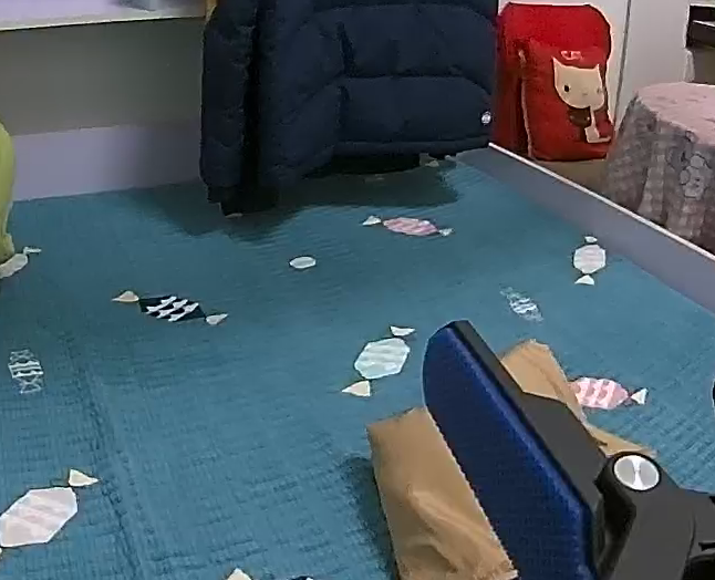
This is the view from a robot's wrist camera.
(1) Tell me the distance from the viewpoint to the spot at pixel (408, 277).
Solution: roughly 114.5 centimeters
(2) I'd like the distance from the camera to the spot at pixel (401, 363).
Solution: roughly 94.1 centimeters
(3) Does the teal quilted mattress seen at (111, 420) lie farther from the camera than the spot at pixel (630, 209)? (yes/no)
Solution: no
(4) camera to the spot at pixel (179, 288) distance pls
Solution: roughly 104.6 centimeters
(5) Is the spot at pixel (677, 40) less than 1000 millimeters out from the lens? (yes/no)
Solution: no
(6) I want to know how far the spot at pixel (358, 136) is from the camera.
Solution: roughly 124.4 centimeters
